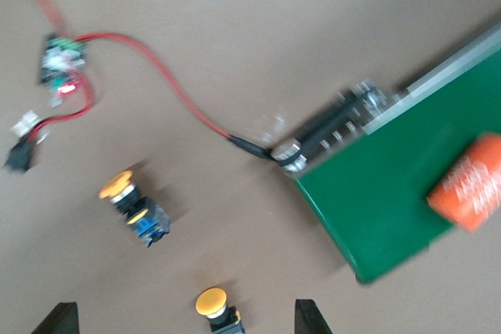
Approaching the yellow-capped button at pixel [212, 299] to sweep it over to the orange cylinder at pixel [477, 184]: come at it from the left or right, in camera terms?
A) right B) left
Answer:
B) left
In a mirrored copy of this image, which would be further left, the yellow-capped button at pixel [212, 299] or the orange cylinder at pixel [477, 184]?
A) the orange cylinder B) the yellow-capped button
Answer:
A) the orange cylinder
